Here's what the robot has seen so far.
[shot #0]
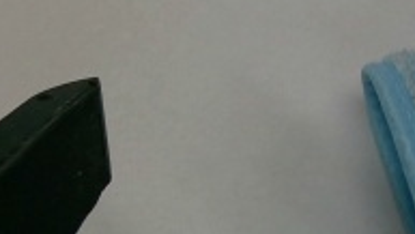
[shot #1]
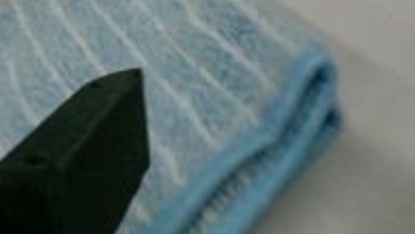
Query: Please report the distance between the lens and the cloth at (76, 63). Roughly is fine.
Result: 18 centimetres.
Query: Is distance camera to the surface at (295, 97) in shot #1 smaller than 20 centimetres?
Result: Yep.
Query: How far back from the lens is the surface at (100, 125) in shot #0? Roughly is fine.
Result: 9 centimetres.
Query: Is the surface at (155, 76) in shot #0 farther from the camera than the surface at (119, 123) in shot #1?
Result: Yep.
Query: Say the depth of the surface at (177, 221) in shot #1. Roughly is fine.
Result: 13 centimetres.
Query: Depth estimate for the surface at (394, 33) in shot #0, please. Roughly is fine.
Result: 17 centimetres.
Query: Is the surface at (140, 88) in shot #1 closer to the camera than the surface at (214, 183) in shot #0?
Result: Yep.
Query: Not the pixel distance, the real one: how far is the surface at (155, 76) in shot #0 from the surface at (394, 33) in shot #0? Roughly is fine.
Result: 9 centimetres.
